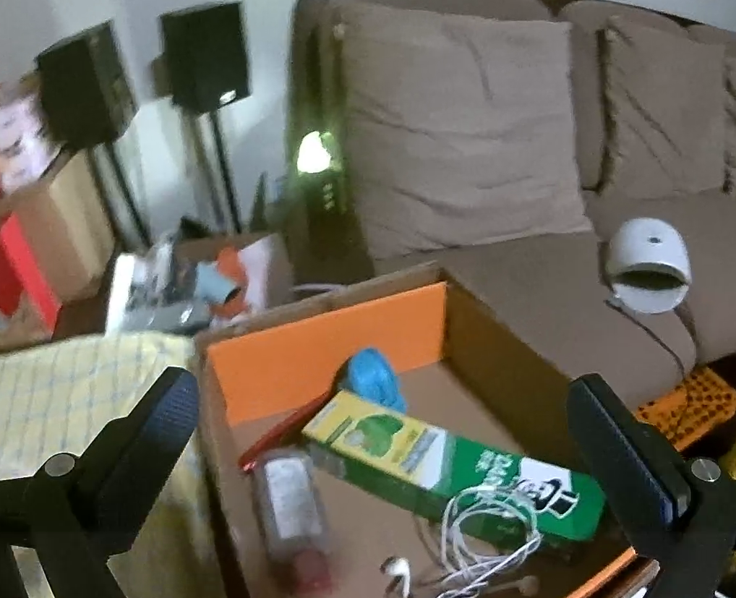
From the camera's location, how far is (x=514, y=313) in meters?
0.720

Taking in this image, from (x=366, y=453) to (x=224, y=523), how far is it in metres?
0.140

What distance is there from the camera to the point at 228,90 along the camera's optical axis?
2.715ft

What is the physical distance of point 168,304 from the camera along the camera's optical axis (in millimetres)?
707

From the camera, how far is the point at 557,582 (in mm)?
244

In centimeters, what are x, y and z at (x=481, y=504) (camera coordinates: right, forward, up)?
(7.5, 27.4, -14.1)

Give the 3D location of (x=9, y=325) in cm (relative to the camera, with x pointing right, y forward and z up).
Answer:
(-69.5, 66.1, -7.7)

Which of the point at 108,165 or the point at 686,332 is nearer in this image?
the point at 686,332

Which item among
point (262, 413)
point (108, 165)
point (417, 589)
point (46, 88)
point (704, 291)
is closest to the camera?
point (417, 589)

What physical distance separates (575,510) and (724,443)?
86.0cm

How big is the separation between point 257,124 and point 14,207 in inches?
25.51

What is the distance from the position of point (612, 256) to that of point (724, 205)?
622mm

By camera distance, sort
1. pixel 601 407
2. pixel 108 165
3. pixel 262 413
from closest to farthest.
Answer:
pixel 601 407 < pixel 262 413 < pixel 108 165

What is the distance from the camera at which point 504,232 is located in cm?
87.0

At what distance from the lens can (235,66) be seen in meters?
0.805

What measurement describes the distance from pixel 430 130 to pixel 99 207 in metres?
0.762

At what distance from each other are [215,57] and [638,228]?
0.900 meters

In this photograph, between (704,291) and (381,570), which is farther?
(704,291)

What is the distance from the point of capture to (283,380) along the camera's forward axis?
400 millimetres

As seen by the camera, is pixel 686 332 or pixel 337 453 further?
pixel 686 332

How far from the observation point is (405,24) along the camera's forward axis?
77.4 centimetres

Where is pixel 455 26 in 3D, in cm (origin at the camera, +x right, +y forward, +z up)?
(18.2, 79.5, 56.6)

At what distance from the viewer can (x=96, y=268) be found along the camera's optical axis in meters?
0.823
